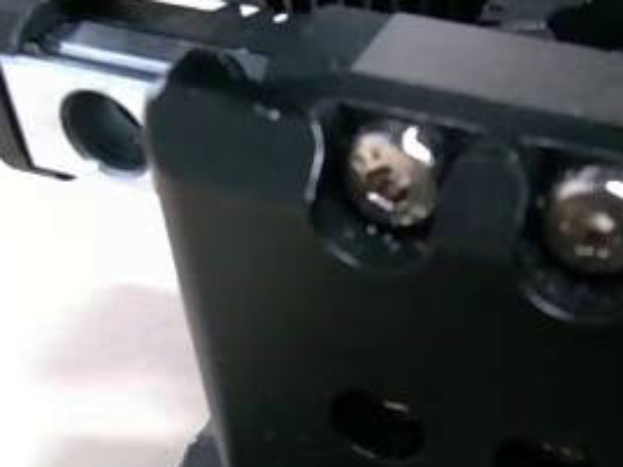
measured distance the surface at (284,8) to the surface at (135,75) = 18 millimetres
depth reading for the surface at (8,135) = 72 millimetres
the surface at (284,8) depth value = 81 millimetres
